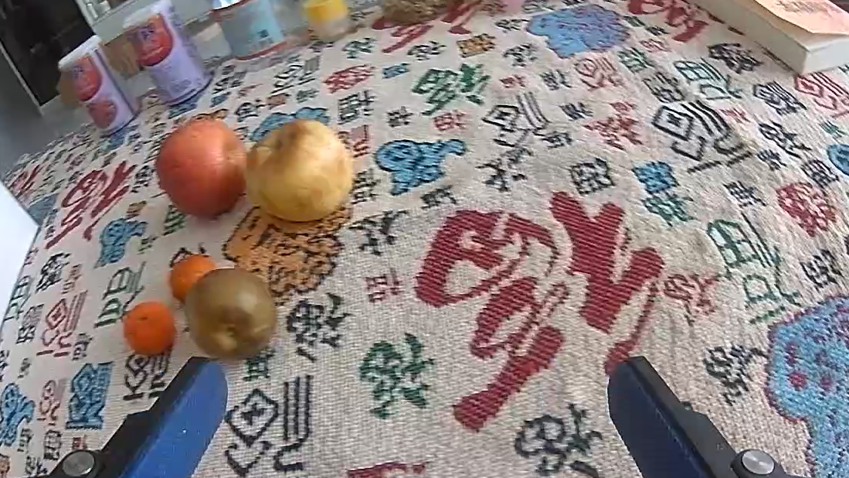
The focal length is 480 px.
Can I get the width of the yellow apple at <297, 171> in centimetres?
approximately 6.5 centimeters
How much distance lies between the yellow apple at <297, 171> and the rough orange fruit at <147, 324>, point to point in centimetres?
approximately 12.8 centimeters
